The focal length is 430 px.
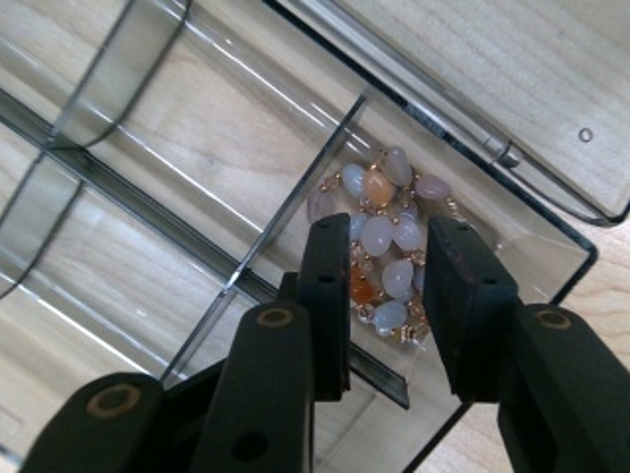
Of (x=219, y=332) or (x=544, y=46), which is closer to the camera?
(x=544, y=46)

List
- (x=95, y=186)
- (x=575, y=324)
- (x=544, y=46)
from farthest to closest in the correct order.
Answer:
(x=95, y=186) > (x=544, y=46) > (x=575, y=324)

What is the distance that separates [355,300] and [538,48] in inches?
3.65

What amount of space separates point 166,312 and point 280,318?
88 millimetres

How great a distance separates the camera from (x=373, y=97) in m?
0.126

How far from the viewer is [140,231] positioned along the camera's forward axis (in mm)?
144

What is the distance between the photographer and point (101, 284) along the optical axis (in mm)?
149

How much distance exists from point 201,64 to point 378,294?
0.287 ft

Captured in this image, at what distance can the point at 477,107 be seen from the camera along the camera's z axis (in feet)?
0.413

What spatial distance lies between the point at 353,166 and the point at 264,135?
0.098 ft

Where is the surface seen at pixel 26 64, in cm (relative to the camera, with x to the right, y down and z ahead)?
(-8.8, -5.3, 13.9)

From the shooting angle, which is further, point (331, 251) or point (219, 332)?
point (219, 332)

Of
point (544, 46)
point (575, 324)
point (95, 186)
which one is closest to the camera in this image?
point (575, 324)

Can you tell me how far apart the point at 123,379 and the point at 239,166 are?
0.085 metres

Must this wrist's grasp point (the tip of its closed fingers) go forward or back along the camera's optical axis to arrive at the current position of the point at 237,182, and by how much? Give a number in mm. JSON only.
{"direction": "forward", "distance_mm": 26}

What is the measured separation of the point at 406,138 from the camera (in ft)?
0.417

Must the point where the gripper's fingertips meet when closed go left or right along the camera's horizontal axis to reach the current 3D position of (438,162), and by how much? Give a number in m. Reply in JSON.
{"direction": "right", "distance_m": 0.018}

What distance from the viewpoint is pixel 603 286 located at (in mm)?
130

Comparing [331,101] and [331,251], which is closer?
[331,251]

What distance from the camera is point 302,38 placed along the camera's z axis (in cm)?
12.5

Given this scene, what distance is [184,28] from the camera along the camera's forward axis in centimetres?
13.1

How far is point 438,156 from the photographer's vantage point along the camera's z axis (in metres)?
0.126

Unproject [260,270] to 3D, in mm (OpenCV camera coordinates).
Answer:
(-17, 11, 141)

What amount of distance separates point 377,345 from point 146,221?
0.279 feet

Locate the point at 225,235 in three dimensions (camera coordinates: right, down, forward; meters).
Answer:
(-0.028, 0.000, 0.141)

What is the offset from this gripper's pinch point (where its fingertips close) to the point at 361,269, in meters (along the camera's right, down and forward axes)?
(-0.006, 0.003, 0.011)

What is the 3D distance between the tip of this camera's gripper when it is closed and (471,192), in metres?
0.039
